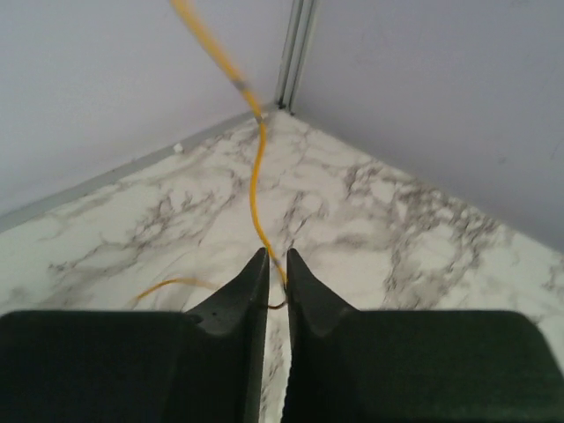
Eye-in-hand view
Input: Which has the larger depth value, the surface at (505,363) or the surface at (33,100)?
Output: the surface at (33,100)
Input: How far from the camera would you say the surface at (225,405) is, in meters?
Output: about 0.060 m
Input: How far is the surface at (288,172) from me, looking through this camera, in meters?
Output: about 0.516 m
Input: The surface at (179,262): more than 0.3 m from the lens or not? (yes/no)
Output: yes
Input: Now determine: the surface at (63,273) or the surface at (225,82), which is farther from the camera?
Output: the surface at (225,82)
